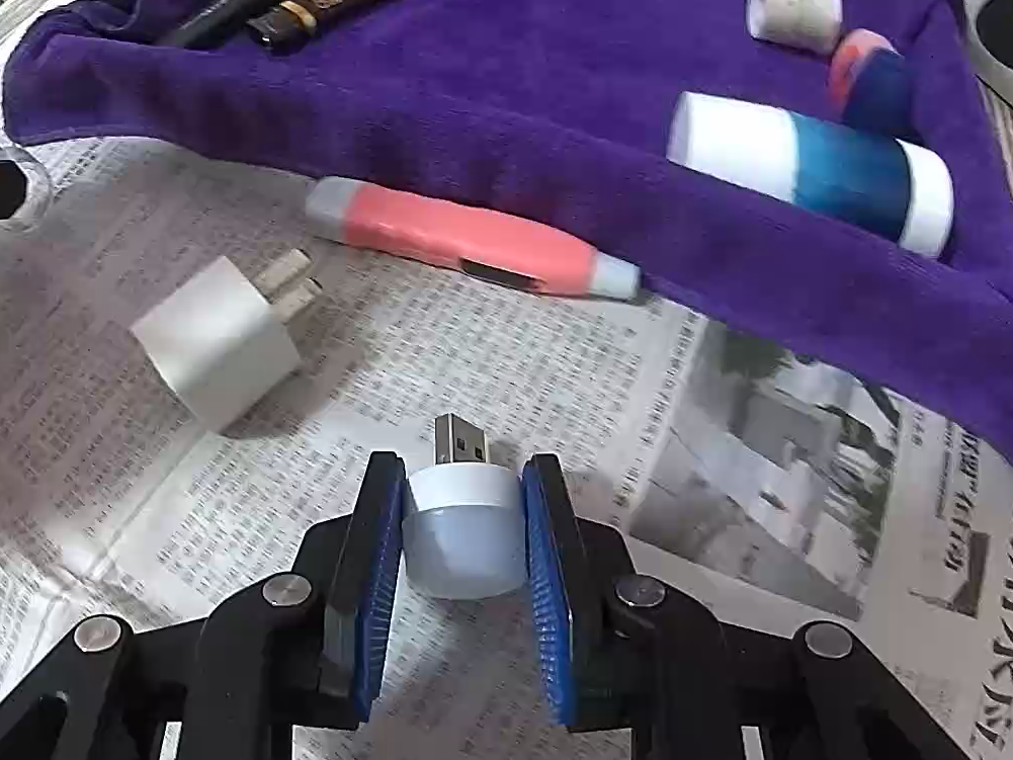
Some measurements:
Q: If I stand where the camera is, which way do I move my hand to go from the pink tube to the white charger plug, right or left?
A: Left
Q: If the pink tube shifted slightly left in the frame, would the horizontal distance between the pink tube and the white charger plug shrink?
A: Yes
